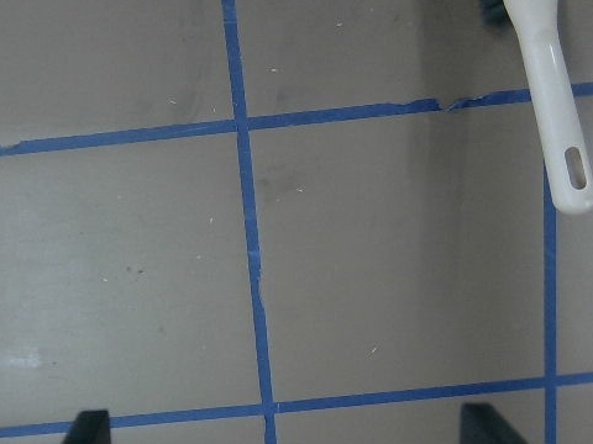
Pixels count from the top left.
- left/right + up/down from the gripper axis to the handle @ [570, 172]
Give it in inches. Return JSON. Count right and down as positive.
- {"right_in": 7.9, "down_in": -2.5}
